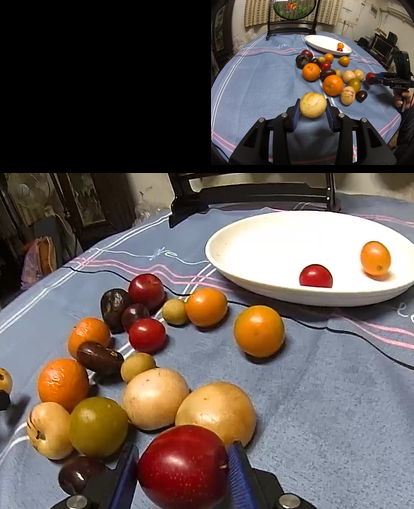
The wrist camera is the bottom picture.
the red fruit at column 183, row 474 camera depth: 9.3 cm
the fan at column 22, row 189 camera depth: 156.6 cm
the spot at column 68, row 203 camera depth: 166.9 cm
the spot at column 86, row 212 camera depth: 163.7 cm
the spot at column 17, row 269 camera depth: 332.0 cm
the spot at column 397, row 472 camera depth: 10.7 cm
